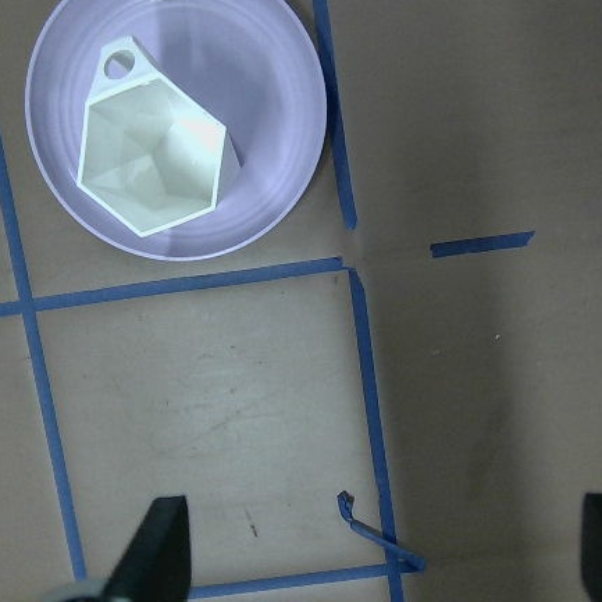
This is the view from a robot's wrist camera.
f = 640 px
If the end effector should aim straight at the plate at 221,35, what in-plane move is needed? 9.2 centimetres left and 18.7 centimetres up.
Guess how far the plate at 221,35 is from the lens. 43.7 centimetres.
